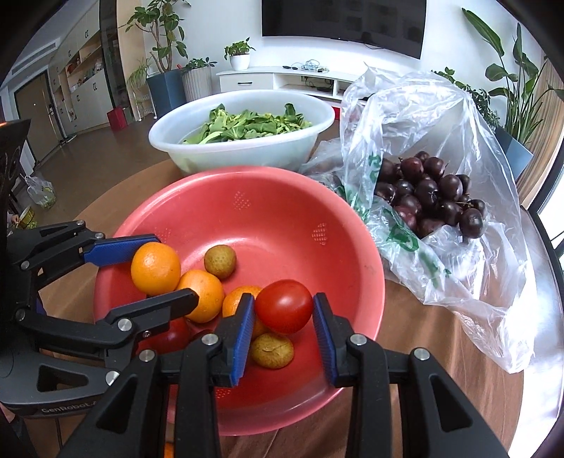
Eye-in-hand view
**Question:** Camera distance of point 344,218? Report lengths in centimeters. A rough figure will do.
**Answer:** 15 cm

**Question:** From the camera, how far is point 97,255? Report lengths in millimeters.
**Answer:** 105 mm

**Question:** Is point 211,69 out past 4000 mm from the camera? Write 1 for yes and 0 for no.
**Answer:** 0

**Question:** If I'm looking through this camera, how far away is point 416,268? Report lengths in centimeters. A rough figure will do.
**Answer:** 14 cm

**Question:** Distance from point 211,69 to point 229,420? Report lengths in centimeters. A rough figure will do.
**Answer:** 238 cm

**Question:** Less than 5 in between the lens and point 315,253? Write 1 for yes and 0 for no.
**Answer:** 0

